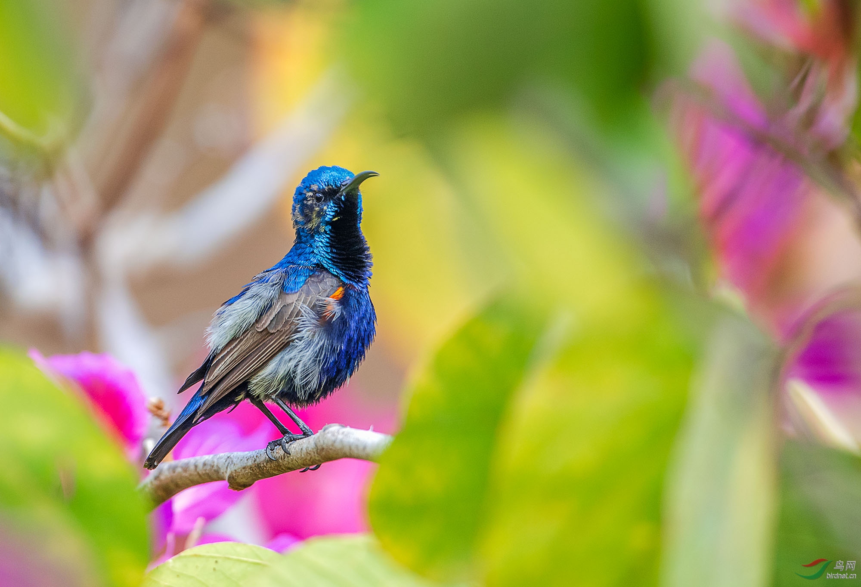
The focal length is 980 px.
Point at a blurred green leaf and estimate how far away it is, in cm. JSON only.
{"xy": [452, 441], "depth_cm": 18.9}
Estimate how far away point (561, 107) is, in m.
0.146
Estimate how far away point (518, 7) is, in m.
0.142
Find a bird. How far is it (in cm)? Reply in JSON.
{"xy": [291, 318], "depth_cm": 26.0}
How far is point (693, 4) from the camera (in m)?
0.145
